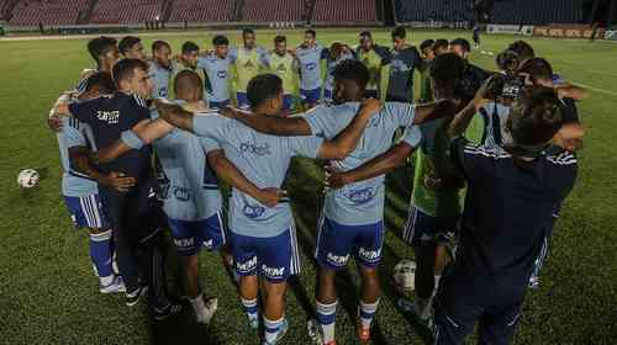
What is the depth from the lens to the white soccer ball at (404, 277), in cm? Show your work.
Edges: (404, 258), (404, 291)
Real size across the view ≈ 37.2 cm
Size in pixels = 291 − 258 = 33 px
Focal length ≈ 420 px
Distance = focal length × real size ÷ size in pixels = 420 × 37.2 ÷ 33 = 473.5 cm
